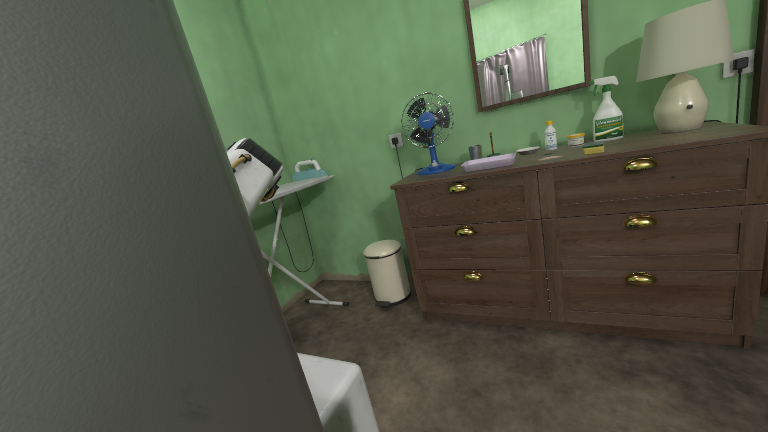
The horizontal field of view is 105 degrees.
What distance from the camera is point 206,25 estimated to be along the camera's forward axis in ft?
5.893

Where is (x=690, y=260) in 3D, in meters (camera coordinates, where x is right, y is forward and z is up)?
(1.102, 1.059, -0.160)

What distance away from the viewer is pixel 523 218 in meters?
1.256

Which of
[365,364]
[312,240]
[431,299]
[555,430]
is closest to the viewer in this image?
[555,430]

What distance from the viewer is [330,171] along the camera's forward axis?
2.138 m

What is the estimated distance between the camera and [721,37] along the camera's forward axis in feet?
3.218

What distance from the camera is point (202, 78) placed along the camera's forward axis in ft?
5.731

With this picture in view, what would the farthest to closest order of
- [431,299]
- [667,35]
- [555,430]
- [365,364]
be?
[431,299] → [365,364] → [667,35] → [555,430]

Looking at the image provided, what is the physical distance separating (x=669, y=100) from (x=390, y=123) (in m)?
1.271

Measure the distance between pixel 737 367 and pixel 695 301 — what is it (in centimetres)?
23.4

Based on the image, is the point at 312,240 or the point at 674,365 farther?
the point at 312,240

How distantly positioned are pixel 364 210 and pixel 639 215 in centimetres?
149.8

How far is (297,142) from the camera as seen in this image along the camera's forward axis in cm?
218.0

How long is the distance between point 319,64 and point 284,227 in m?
1.157

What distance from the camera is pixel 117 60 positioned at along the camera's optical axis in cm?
5.0

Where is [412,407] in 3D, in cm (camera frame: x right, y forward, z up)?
(11.2, 116.1, -75.5)

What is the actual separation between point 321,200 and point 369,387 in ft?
4.470

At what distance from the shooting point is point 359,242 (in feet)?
7.324

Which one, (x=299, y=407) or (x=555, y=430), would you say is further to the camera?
(x=555, y=430)

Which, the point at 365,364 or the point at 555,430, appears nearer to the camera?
the point at 555,430

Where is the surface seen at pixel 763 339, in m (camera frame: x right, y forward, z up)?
(1.428, 1.109, -0.465)

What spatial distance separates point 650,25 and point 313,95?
1.726 m

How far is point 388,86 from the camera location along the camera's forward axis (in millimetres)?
1762
